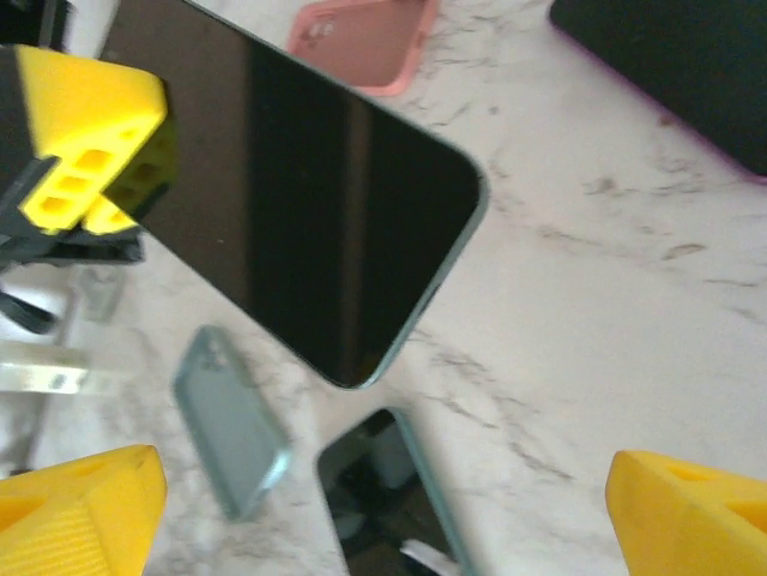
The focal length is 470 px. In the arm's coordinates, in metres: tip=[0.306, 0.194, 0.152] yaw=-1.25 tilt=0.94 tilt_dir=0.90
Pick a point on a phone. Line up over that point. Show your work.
Phone: at (301, 229)
Going straight down, the gripper lands at: (584, 460)
Error right in the image: about -0.031 m
Error up in the image: about 0.062 m
Image right, in the arm's axes = (cos(yaw), sin(yaw)) = (cos(-1.25), sin(-1.25)) = (0.315, -0.949)
Image up, in the arm's axes = (-sin(yaw), cos(yaw)) = (0.949, 0.315)
Move = error right * image right + error up * image up = -0.031 * (0.315, -0.949) + 0.062 * (0.949, 0.315) = (0.049, 0.049) m
Goal = tip + move = (0.306, 0.194) + (0.049, 0.049) = (0.355, 0.243) m
Length of the move = sqrt(0.049^2 + 0.049^2) = 0.069 m
Already lined up (within 0.02 m)? 0.069 >= 0.02, so no
